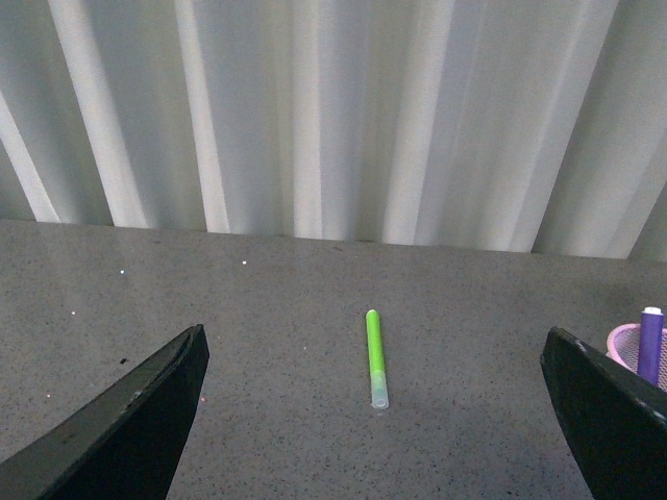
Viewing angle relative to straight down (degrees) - 59°
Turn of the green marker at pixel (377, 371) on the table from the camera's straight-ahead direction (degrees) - 1°
